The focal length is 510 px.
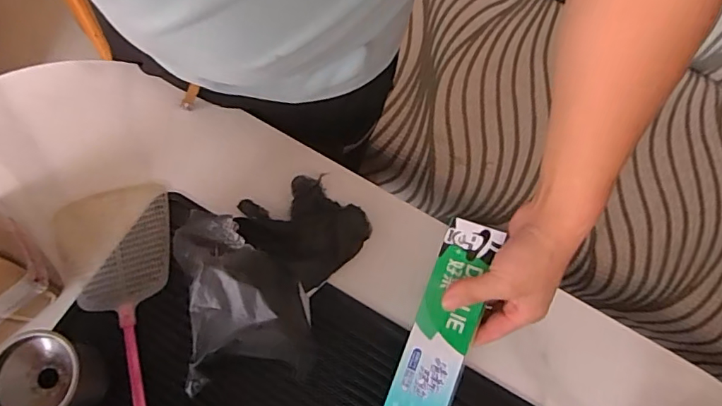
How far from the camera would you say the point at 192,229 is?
50.2 centimetres

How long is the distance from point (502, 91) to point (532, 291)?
0.684m

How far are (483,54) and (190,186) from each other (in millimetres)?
716

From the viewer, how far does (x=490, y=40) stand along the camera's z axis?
1.079 m

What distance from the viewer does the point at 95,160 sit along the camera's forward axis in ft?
1.882

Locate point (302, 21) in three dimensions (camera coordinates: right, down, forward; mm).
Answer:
(-40, -122, 335)

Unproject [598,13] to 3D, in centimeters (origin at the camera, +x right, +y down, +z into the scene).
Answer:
(15.8, -12.8, 34.9)

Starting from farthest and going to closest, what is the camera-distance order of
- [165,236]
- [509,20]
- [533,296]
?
[509,20] > [165,236] > [533,296]

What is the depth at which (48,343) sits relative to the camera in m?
0.421

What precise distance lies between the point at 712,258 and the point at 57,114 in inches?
42.95

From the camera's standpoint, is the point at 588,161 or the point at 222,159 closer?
the point at 588,161

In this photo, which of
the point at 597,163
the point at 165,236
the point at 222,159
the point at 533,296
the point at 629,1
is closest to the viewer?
the point at 629,1

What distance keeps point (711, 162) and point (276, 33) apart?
1011 mm

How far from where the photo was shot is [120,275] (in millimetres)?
533

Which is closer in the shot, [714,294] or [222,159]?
[222,159]

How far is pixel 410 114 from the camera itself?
99.4 cm

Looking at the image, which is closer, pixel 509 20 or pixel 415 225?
pixel 415 225

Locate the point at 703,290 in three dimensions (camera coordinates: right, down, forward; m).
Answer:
(0.605, 0.154, 0.953)

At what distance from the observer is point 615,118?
382mm

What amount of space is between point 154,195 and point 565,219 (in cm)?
43.5

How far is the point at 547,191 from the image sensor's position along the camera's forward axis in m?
0.431

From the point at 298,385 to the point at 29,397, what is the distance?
9.89 inches

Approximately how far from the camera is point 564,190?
16.34 inches
